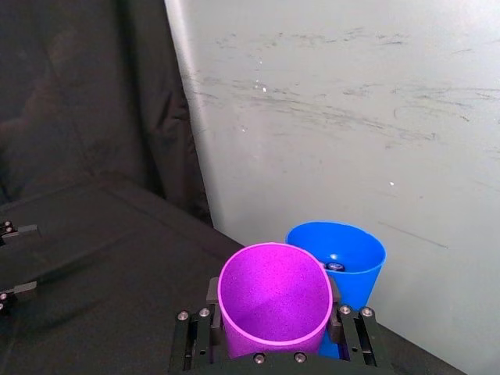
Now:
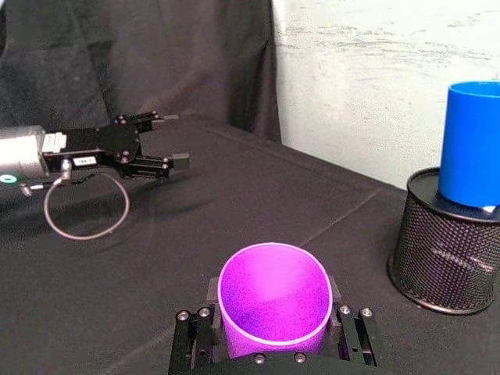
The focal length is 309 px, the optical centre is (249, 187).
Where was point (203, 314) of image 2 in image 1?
on the gripper
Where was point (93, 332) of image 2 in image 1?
out of view
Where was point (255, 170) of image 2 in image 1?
[151, 255]
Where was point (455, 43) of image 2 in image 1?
[352, 109]
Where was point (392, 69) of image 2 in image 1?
[301, 128]
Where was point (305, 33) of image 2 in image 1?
[222, 85]
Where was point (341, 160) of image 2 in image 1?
[267, 209]
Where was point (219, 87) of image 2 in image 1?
[137, 141]
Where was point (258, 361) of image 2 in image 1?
on the gripper
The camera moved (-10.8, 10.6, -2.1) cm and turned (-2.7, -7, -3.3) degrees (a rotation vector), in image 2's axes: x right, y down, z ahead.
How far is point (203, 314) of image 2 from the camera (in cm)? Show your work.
In image 1: it moves with the camera, so can't triangulate
Depth by eye ≈ 14.0 cm
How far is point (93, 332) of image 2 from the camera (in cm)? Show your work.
In image 1: out of view, so can't triangulate
Depth by eye ≈ 26.5 cm
